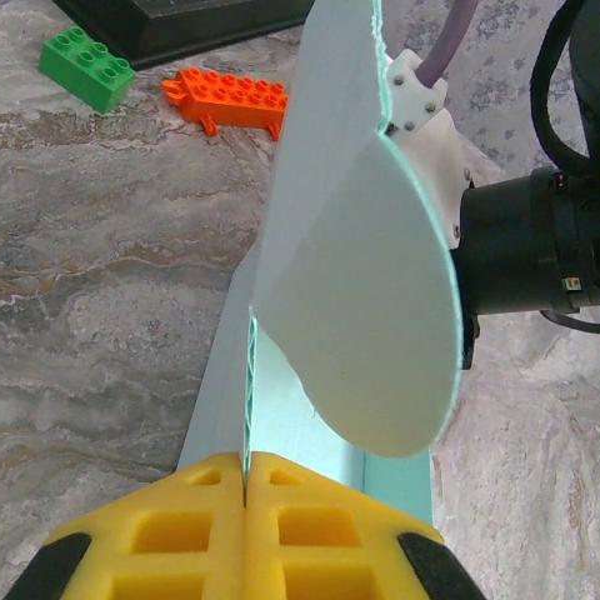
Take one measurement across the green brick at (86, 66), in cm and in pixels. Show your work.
Real size ≈ 3.7 cm
Edge pixels: (69, 91), (102, 44)
Size in pixels = √((102 − 69)² + (91 − 44)²) = 57 px
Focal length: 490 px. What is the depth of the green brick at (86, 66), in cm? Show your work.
Distance = focal length × real size / size in pixels = 490 × 3.7 / 57 = 31.8 cm
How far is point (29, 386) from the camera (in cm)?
20.0
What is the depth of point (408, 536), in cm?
6.1
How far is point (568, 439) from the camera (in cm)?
36.3
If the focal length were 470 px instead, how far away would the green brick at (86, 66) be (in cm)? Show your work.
Distance = focal length × real size / size in pixels = 470 × 3.7 / 57 = 30.5 cm
